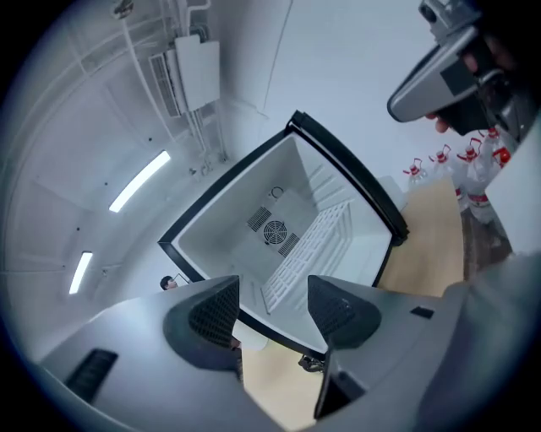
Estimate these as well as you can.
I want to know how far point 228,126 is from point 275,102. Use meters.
1.332 meters
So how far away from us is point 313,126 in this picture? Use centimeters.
26.6 centimeters
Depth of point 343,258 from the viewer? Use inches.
15.4 inches
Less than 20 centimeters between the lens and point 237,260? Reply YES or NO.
NO
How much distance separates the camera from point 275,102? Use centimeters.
131.8 centimeters
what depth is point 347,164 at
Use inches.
10.9 inches
